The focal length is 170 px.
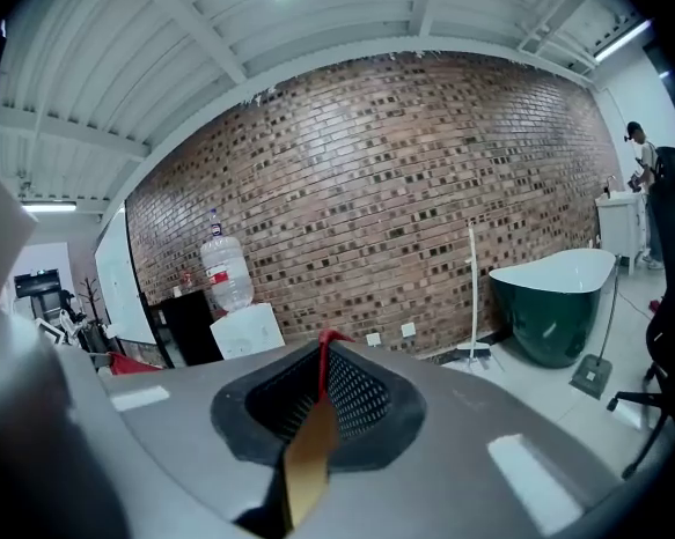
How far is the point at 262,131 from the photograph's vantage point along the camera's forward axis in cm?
99.5

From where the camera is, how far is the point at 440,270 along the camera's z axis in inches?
42.25

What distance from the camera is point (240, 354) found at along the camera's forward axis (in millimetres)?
875

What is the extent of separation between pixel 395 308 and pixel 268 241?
0.979 metres

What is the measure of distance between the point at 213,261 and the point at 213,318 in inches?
30.08

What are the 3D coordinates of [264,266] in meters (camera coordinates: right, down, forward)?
(-0.515, -0.016, 1.177)

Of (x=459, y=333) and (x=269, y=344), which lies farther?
(x=459, y=333)

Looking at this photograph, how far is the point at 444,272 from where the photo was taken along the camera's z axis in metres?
1.073

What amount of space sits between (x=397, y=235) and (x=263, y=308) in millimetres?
955

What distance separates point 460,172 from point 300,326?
60.66 inches

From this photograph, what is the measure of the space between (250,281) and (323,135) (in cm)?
106.9

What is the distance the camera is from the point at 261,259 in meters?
1.171

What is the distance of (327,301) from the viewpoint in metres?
1.181

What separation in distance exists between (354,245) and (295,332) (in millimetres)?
762

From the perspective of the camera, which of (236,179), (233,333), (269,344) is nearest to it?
(233,333)

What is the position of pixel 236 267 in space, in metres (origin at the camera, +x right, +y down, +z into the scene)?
(-0.582, -0.004, 0.924)

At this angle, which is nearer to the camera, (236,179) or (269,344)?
(269,344)

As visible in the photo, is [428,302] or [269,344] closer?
[269,344]

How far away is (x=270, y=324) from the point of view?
1.055 metres

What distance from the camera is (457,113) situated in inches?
33.48

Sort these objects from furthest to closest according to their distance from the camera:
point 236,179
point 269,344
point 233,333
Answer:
point 236,179 > point 269,344 > point 233,333

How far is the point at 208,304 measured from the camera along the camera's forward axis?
128.8cm

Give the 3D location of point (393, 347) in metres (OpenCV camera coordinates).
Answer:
(0.403, 0.566, 1.203)
